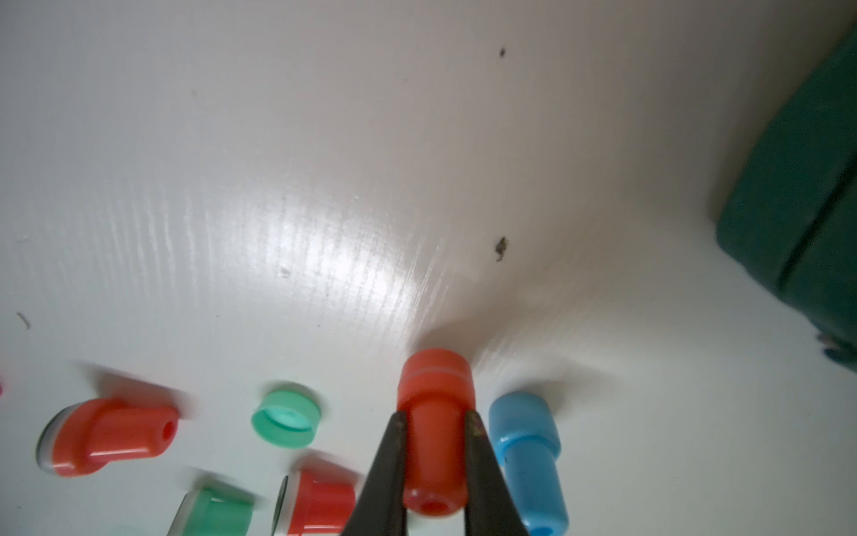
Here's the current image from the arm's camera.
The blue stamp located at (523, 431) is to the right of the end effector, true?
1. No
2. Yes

2. Yes

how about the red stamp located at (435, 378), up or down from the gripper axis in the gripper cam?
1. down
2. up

2. up

